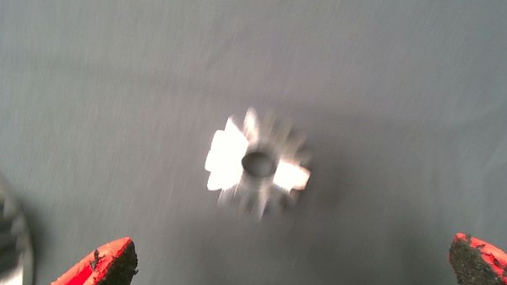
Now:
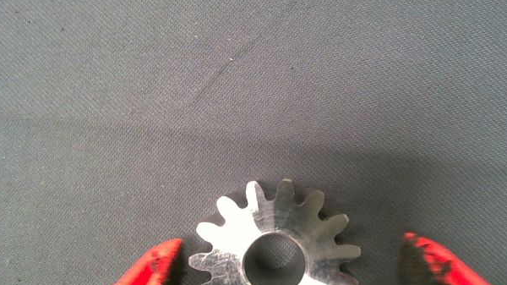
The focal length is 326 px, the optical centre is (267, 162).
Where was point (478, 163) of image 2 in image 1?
[392, 120]
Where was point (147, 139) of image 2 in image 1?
[173, 86]
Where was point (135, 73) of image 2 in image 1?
[167, 40]
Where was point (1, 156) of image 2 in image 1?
[64, 90]
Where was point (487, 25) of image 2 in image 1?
[405, 31]
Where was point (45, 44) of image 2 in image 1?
[101, 12]
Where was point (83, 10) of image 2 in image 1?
out of view
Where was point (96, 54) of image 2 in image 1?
[139, 23]
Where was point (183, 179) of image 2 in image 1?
[197, 116]
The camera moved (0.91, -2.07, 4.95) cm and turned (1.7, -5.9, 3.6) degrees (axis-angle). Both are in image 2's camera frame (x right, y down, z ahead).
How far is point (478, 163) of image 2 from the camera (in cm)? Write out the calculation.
In image 1: (392, 120)
Lens distortion: small
Without the rotation = (392, 120) rotated by (-1.7, 5.9, -3.6) degrees = (429, 119)
Parallax in x = 429 - 478 = -49 px
Pixels from centre = 429 - 267 = 162 px
Depth = (focal length * move right - pixels from centre * move ahead) / parallax = (326 * 0.91 - 162 * 4.95) / (-49) = (296.66 - 801.9) / (-49) = -505.24 / (-49) = 10.3 cm
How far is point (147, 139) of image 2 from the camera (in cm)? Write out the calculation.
In image 1: (173, 86)
Lens distortion: small
Without the rotation = (173, 86) rotated by (-1.7, 5.9, -3.6) degrees = (205, 103)
Parallax in x = 205 - 147 = 58 px
Pixels from centre = 205 - 267 = -62 px
Depth = (focal length * move right - pixels from centre * move ahead) / parallax = (326 * 0.91 - (-62) * 4.95) / 58 = (296.66 - (-306.9)) / 58 = 603.56 / 58 = 10.4 cm
